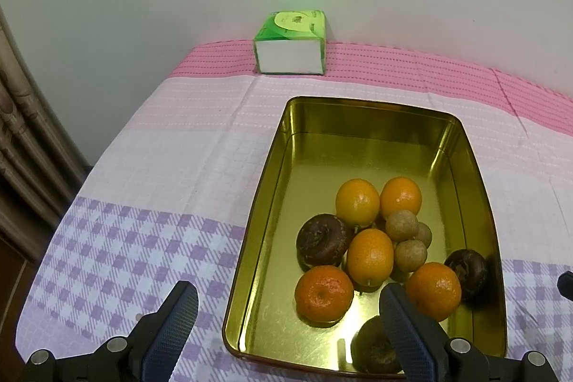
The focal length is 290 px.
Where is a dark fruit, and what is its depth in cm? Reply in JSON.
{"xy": [324, 238], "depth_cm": 20.3}
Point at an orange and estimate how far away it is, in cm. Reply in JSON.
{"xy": [432, 287], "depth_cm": 16.7}
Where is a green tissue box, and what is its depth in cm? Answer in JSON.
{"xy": [290, 45], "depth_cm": 35.3}
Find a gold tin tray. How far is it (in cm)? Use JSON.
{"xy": [329, 141], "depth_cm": 29.7}
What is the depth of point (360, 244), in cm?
19.6
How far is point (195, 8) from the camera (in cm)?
43.5
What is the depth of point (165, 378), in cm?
7.3
